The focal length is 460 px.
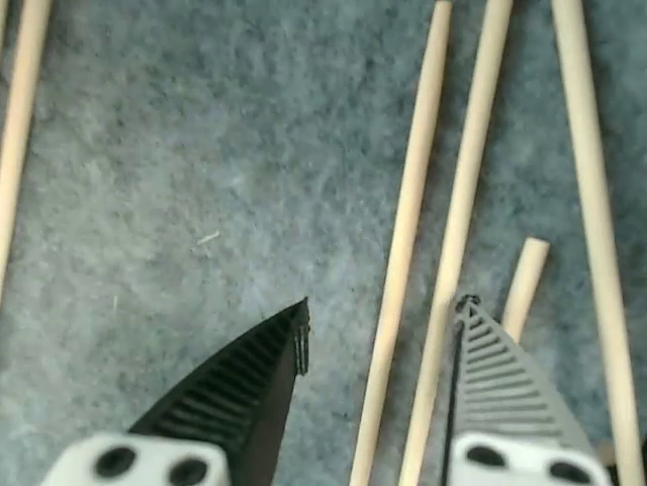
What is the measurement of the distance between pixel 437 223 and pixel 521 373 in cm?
4.5

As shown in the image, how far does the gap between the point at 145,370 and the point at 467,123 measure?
12.3 centimetres

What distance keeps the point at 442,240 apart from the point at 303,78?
0.185ft

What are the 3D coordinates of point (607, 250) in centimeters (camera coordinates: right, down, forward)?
(6.6, 0.2, 10.7)

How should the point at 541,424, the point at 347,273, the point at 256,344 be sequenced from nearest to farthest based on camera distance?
1. the point at 541,424
2. the point at 256,344
3. the point at 347,273

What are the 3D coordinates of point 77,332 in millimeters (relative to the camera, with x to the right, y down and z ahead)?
(-80, 30, 149)

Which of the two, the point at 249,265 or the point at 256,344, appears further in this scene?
the point at 249,265

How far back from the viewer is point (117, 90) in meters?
0.127

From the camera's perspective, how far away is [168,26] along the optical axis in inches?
4.72

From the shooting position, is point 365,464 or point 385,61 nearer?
point 385,61

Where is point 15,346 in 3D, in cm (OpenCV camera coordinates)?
(-10.4, 3.6, 15.4)

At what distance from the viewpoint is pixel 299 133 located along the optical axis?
0.122 metres

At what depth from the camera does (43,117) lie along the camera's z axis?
0.132 meters

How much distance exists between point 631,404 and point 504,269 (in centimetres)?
4.3

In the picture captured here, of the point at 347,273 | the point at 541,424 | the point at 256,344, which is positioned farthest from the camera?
the point at 347,273

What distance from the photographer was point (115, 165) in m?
0.132

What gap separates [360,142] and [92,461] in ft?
0.297

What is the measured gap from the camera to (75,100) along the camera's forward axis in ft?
0.424

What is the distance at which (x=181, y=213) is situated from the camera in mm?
133

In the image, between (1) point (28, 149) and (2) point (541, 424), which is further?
(1) point (28, 149)

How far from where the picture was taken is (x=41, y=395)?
0.518 ft

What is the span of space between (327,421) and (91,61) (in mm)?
125

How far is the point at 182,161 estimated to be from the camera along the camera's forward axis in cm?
12.9
